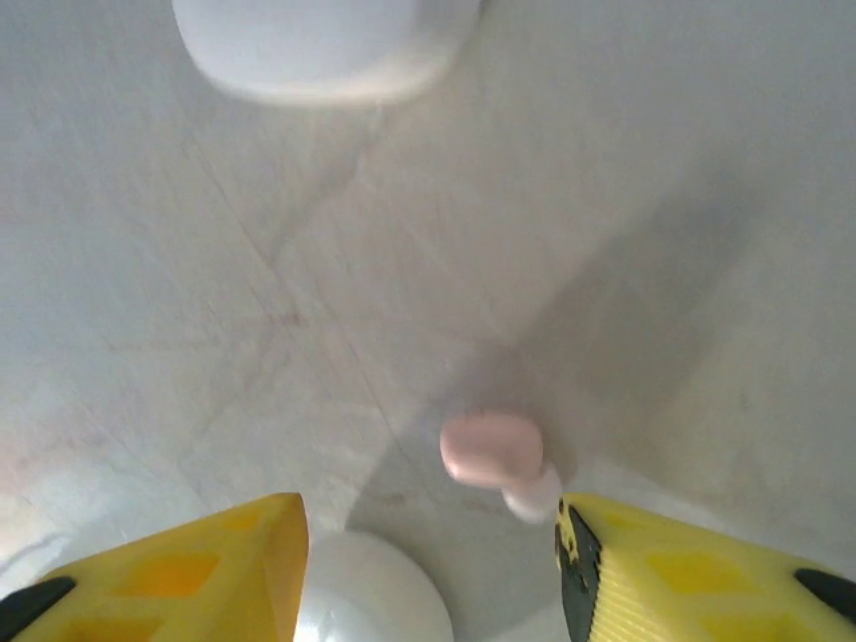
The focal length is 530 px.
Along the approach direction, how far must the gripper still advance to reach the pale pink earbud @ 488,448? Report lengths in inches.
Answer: Around 0.9 in.
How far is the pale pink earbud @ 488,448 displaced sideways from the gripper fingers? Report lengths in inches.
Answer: Right: 0.5 in.
